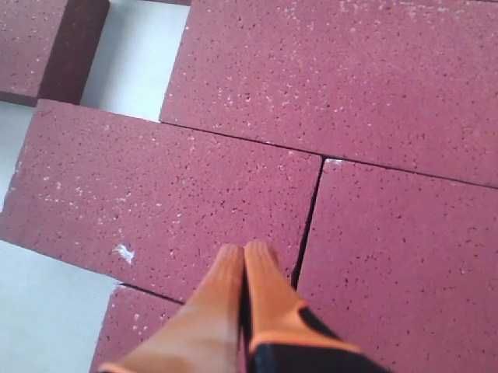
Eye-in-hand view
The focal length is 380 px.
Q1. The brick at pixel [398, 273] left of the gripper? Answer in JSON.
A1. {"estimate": false}

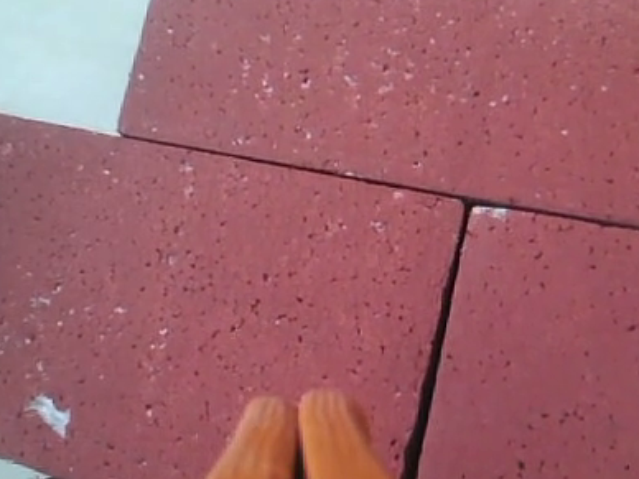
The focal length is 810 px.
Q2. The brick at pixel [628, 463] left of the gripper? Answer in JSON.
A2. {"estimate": false}

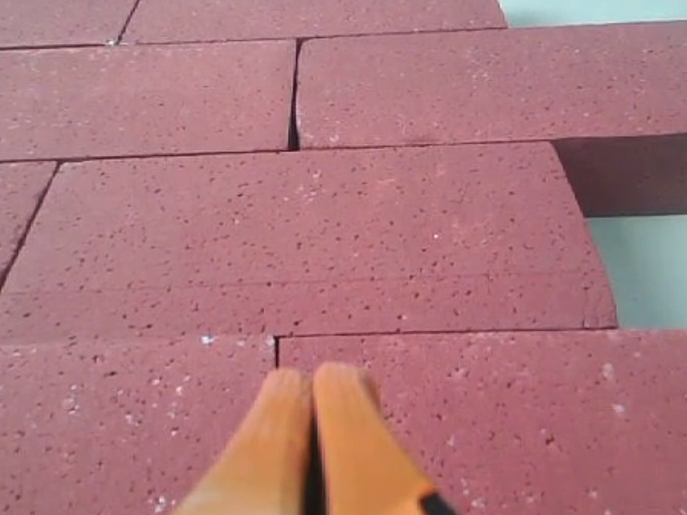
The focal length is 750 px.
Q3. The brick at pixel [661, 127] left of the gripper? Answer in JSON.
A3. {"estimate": false}

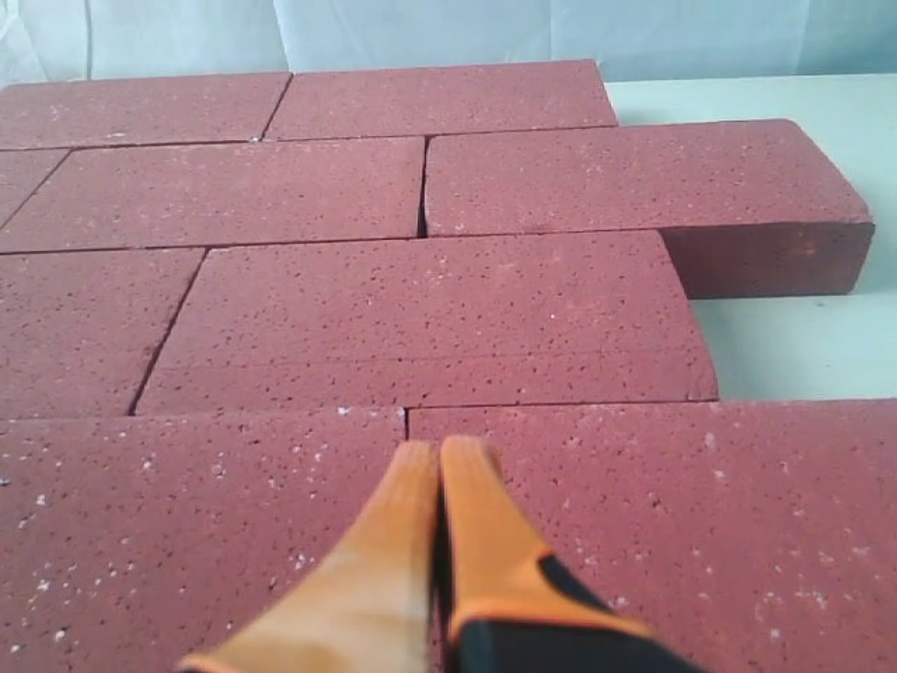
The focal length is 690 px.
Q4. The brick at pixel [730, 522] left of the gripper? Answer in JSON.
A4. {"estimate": false}

